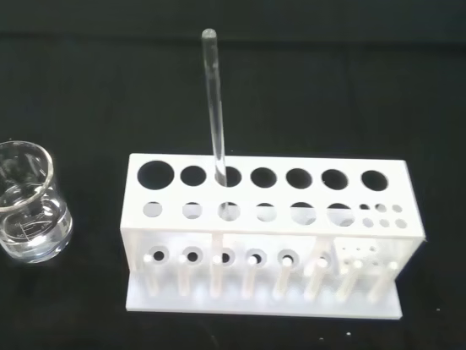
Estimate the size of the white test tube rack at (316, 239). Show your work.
Actual size ≈ 22.5 cm
Edges: (121, 231), (422, 240)
Size in pixels = sqrt((422 - 121)^2 + (240 - 231)^2) = 301 px
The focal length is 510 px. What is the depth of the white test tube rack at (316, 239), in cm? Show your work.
Distance = focal length * actual size / size in pixels = 510 * 22.5 / 301 = 38.1 cm
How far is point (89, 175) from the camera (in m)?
0.52
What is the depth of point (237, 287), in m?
0.44
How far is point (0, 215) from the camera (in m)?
0.39
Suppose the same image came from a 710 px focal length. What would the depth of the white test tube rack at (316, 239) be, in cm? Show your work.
Distance = focal length * actual size / size in pixels = 710 * 22.5 / 301 = 53.1 cm
